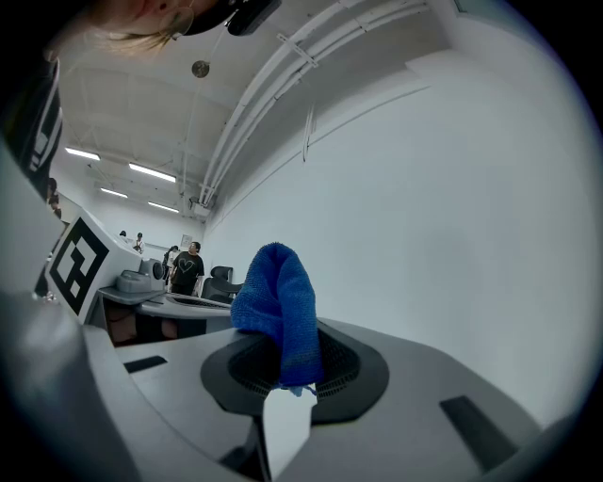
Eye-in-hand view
Find the distance between pixel 381,216 and the camera. (in cm)
Answer: It's 48.4 centimetres away.
Depth of pixel 295,239 from the viewer (cm)?
Answer: Pixel 295,239 sits about 83.4 centimetres away.
pixel 333,159 or pixel 169,189 nearer to camera
Answer: Pixel 333,159 is nearer.
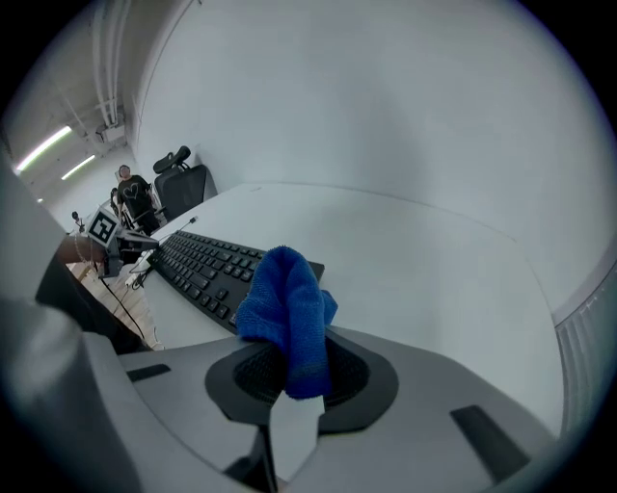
Find the distance between pixel 339,346 and the camera. (in cm)
Answer: It's 7.3 centimetres away.
Depth of pixel 403,138 from the viewer (cm)?
Answer: Pixel 403,138 sits about 28.4 centimetres away.
pixel 176,285 or pixel 308,284 nearer to camera
Answer: Pixel 308,284 is nearer.
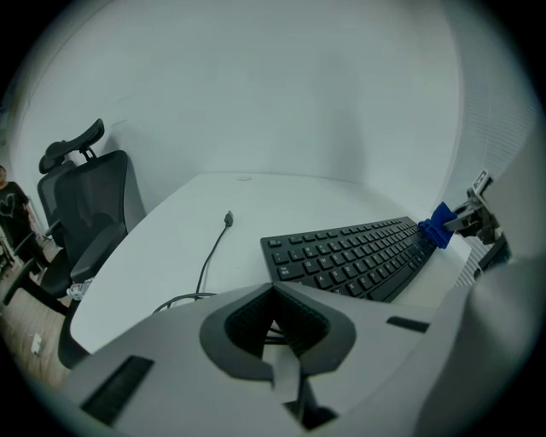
Find the distance between pixel 351,212 and the camera. (in cm)
Answer: It's 29.6 centimetres away.
Depth of pixel 344,125 from the viewer (cm)?
Answer: Pixel 344,125 sits about 45.6 centimetres away.
pixel 216,270 or pixel 171,173 nearer to camera
Answer: Pixel 216,270 is nearer.
